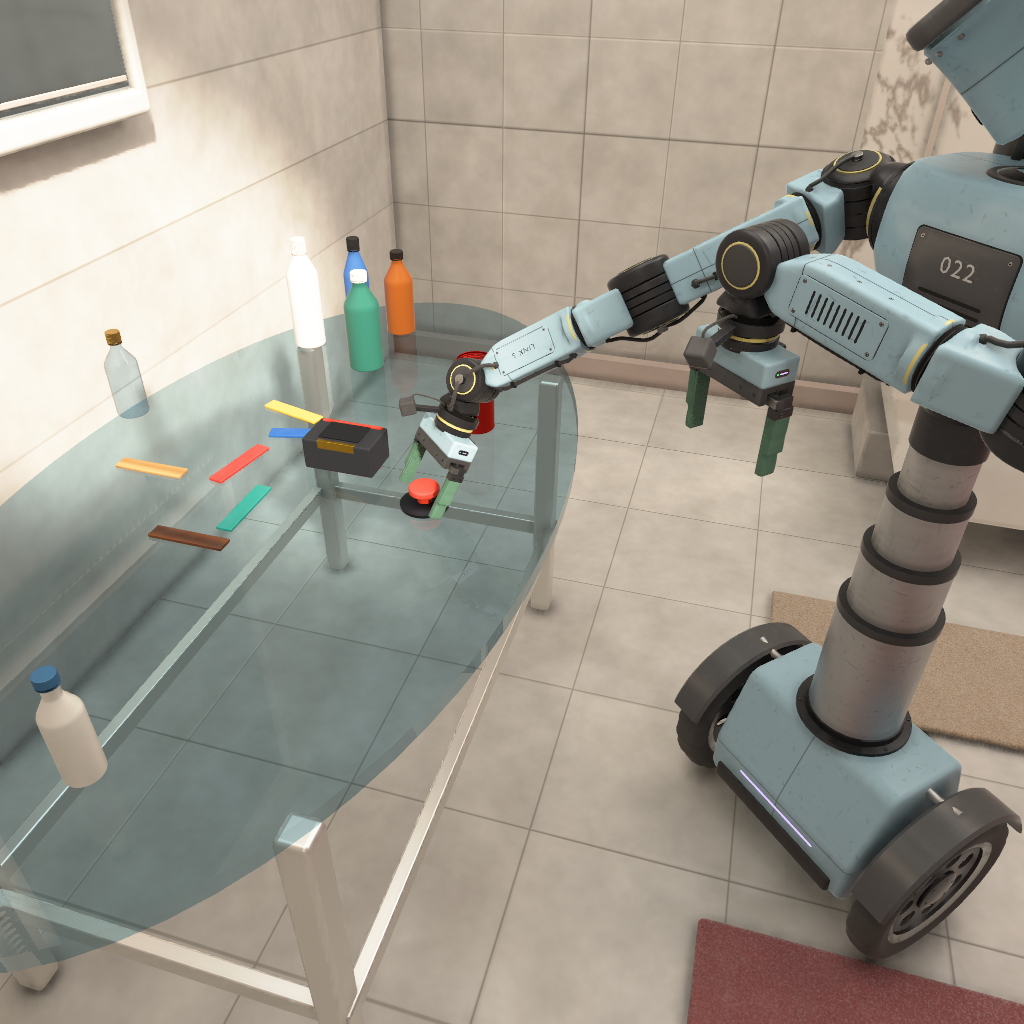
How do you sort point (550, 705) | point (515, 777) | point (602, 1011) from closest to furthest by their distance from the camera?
point (602, 1011) → point (515, 777) → point (550, 705)

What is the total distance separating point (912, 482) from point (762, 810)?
72.5 centimetres

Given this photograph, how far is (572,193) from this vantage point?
312.1cm

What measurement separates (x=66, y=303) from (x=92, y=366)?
157mm

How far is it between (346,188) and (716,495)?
1647mm

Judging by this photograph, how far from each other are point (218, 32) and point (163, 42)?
0.231m

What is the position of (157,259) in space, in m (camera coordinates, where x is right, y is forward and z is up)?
(-0.863, 2.061, 0.615)

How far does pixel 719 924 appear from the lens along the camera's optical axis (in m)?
1.550

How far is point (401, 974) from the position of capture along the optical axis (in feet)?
4.911

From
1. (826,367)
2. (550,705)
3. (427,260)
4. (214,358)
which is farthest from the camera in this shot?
(427,260)

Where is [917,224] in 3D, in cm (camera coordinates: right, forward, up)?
(49.5, 103.3, 35.1)

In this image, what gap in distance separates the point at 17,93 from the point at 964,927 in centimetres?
232.1

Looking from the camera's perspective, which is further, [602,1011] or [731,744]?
[731,744]

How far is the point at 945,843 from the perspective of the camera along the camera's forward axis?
1331mm

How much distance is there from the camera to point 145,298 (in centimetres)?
204.3

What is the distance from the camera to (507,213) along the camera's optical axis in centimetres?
323.0

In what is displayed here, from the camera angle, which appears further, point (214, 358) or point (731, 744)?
point (214, 358)

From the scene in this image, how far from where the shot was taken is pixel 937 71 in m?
2.033

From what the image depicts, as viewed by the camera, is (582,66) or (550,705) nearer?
(550,705)

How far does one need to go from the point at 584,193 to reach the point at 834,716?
7.444 feet

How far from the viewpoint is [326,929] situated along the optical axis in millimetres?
1039

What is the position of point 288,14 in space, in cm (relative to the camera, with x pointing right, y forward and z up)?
(-63.9, 242.1, 142.3)

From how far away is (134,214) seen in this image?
195.8 cm
